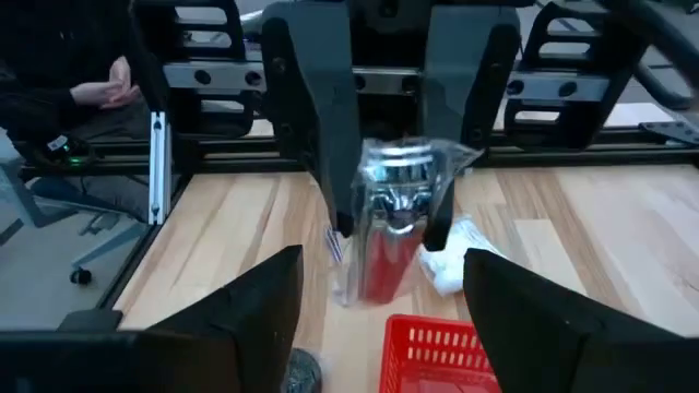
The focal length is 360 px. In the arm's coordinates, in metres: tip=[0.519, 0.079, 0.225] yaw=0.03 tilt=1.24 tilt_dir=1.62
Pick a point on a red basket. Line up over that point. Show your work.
Red basket: pixel (435, 361)
Where the gripper would land: below the image
Offset right in the image ≈ 0.047 m
Offset up in the image ≈ 0.075 m
Image right, in the arm's axes = (cos(yaw), sin(yaw)) = (cos(0.03), sin(0.03)) = (1.000, 0.030)
Image up, in the arm's axes = (-sin(yaw), cos(yaw)) = (-0.030, 1.000)
Move = offset right × image right + offset up × image up = 0.047 × (1.000, 0.030) + 0.075 × (-0.030, 1.000) = (0.045, 0.076) m
New position = tip + move = (0.519, 0.079) + (0.045, 0.076) = (0.564, 0.155) m
Length of the move = √(0.045² + 0.076²) = 0.088 m
Lined up before the move (within 0.02 m)? 0.088 ≥ 0.02, so no
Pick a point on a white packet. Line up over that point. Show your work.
White packet: pixel (440, 262)
Where the gripper would land: below the image
Offset right in the image ≈ 0.068 m
Offset up in the image ≈ 0.168 m
Image right, in the arm's axes = (cos(yaw), sin(yaw)) = (cos(0.03), sin(0.03)) = (1.000, 0.030)
Image up, in the arm's axes = (-sin(yaw), cos(yaw)) = (-0.030, 1.000)
Move = offset right × image right + offset up × image up = 0.068 × (1.000, 0.030) + 0.168 × (-0.030, 1.000) = (0.063, 0.170) m
New position = tip + move = (0.519, 0.079) + (0.063, 0.170) = (0.582, 0.249) m
Length of the move = √(0.063² + 0.170²) = 0.181 m
Lined up before the move (within 0.02 m)? 0.181 ≥ 0.02, so no
